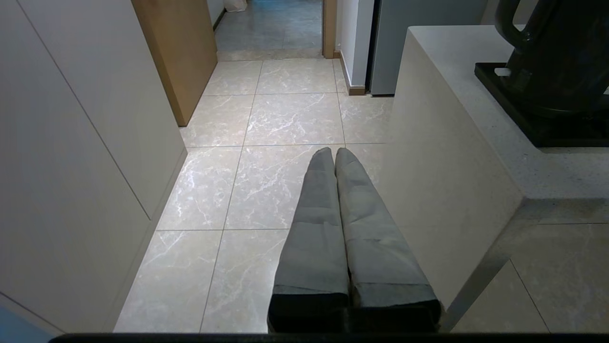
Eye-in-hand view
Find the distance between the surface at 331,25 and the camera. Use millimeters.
Approximately 2178 millimeters.
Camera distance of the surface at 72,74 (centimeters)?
Around 80.5 centimeters.
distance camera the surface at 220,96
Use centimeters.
Somewhere near 200.1 centimeters.
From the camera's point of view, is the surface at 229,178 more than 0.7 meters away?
yes
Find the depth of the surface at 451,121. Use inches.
Roughly 19.6 inches.
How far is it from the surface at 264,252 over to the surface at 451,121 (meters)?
Roughly 0.849 meters in a straight line.
